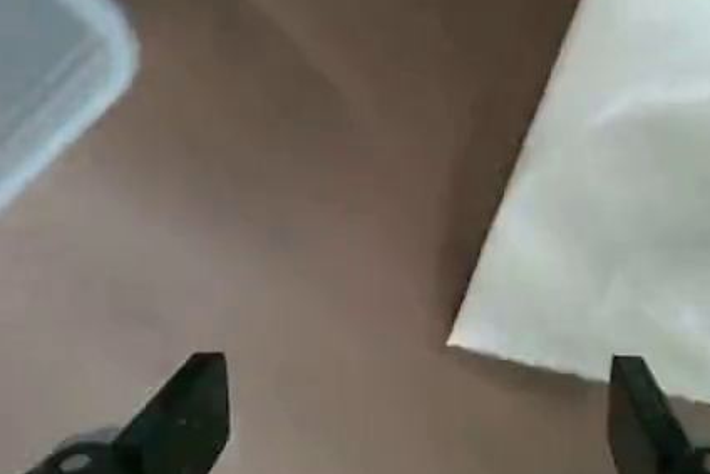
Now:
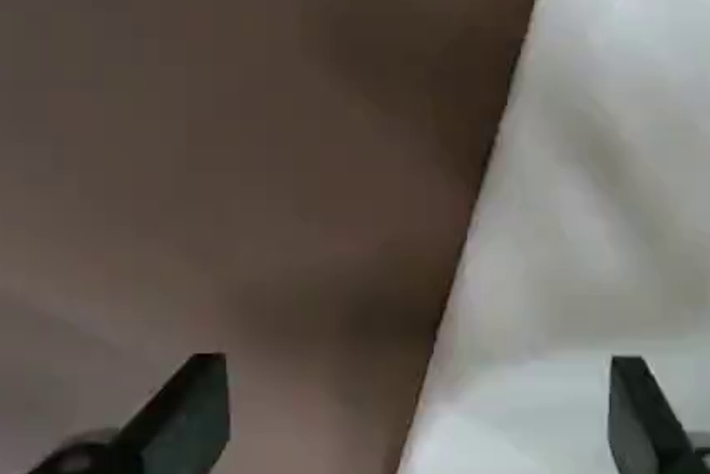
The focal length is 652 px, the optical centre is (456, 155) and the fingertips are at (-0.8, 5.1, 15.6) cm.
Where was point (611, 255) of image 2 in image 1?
[656, 84]
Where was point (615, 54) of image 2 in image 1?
out of view
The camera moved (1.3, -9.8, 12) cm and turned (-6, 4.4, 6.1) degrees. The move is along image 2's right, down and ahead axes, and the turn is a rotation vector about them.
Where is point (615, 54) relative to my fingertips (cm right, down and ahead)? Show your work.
In image 1: out of view, so can't triangulate
Depth ≈ 19.9 cm
Right of the camera = (x - centre x) · depth / focal length = (615 - 456) · 19.9 / 652 = 4.9 cm
Down from the camera = (y - centre y) · depth / focal length = (54 - 155) · 19.9 / 652 = -3.1 cm
Offset = (right, down, depth) - fingertips = (4.9, -3.1, 19.9) - (-0.8, 5.1, 15.6) = (5.7, -8.2, 4.3) cm
Would the fingertips close on that exact spot? no
